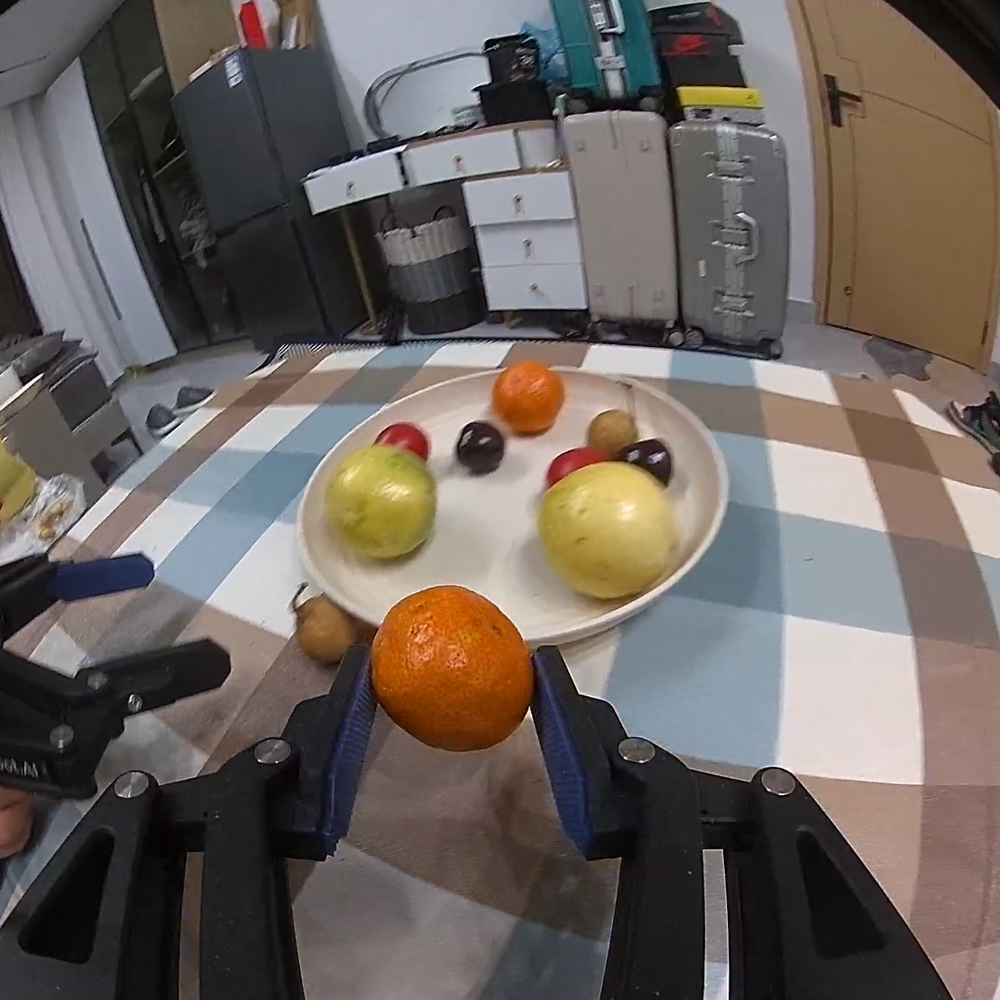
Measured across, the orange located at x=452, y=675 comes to 3.9 centimetres.
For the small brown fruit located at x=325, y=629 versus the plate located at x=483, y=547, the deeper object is the plate.
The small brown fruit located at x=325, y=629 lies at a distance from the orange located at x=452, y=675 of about 8.8 centimetres.
